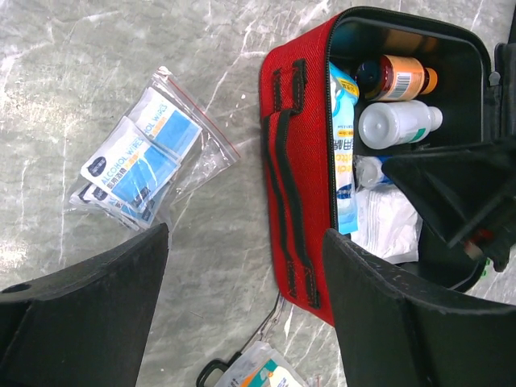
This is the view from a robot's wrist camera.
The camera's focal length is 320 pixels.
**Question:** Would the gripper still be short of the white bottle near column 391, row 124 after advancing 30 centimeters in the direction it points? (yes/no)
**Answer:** No

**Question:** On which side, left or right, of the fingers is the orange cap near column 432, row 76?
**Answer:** Right, judging by the image.

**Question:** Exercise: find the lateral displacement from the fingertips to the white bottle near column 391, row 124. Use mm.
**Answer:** 132 millimeters to the right, roughly.

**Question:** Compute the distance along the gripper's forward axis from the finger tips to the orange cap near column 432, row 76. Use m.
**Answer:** About 0.233 meters.

